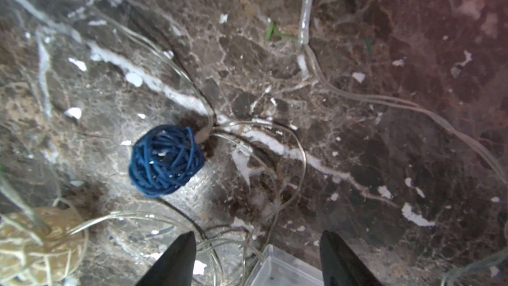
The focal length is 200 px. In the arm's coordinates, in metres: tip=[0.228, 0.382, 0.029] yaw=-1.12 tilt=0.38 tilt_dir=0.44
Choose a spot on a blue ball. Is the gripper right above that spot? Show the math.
Blue ball: pixel (164, 160)
Where the gripper would land: (256, 228)
Gap right in the picture ≈ -0.038 m
Gap up in the picture ≈ 0.041 m
Picture right, in the arm's axes = (cos(yaw), sin(yaw)) = (cos(-1.12), sin(-1.12)) = (0.436, -0.900)
Picture up, in the arm's axes = (-sin(yaw), cos(yaw)) = (0.900, 0.436)
Move = gap right · picture right + gap up · picture up = -0.038 · (0.436, -0.900) + 0.041 · (0.900, 0.436) = (0.020, 0.052) m
New position = tip + move = (0.228, 0.382) + (0.020, 0.052) = (0.248, 0.434) m
Distance to move = √(0.020² + 0.052²) = 0.056 m
Lined up (within 0.02 m)? 0.056 ≥ 0.02, so no
